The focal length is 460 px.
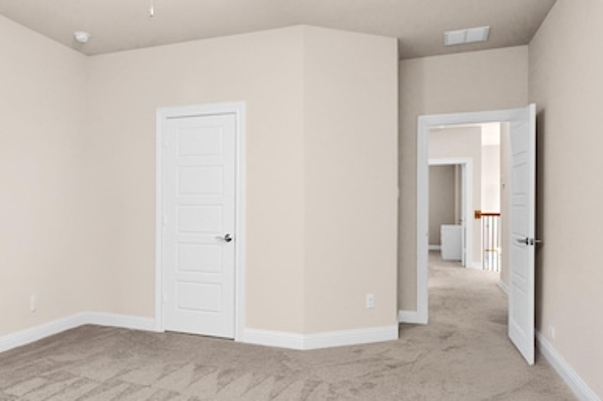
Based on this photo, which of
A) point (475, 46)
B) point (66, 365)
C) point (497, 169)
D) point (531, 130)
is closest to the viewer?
point (66, 365)

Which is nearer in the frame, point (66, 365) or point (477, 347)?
point (66, 365)

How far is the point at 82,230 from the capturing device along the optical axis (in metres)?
4.47

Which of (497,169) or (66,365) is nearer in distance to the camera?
(66,365)

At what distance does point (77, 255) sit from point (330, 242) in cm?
253

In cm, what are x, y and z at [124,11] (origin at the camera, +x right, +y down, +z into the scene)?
(-144, -152, 360)

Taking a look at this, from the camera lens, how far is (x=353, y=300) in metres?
4.26

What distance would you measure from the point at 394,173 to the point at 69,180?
3.14 metres

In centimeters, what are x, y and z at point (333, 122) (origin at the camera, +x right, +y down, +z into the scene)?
(25, -69, 423)

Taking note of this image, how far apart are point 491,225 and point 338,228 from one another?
7.46m

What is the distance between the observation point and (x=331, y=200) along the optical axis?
4200 millimetres

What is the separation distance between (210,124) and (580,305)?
314 cm

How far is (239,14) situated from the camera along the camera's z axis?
379cm

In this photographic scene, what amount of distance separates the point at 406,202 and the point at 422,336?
4.53ft

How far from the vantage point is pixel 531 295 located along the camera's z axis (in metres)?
3.88

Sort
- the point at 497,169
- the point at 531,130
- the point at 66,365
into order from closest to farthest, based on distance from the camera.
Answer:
the point at 66,365
the point at 531,130
the point at 497,169

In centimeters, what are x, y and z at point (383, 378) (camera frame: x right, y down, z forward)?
(56, 127, 338)

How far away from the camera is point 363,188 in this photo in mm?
4345

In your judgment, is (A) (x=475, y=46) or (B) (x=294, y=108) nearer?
(B) (x=294, y=108)

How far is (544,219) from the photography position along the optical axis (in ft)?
13.6

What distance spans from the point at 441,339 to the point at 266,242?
185cm

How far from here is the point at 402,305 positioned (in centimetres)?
508

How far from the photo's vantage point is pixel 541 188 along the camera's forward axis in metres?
4.26
